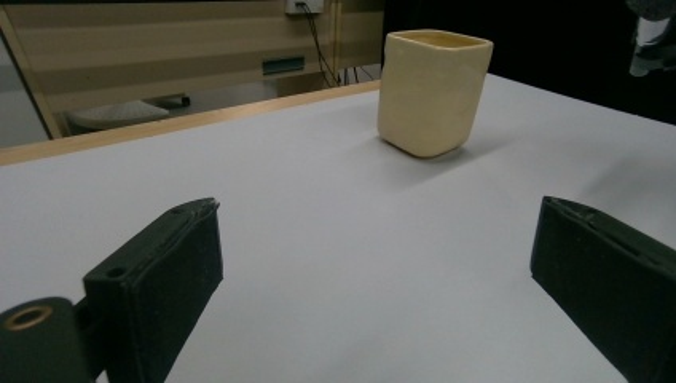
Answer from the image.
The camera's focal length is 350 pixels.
* **the cup at (431, 90) - width:** 0.101 metres.
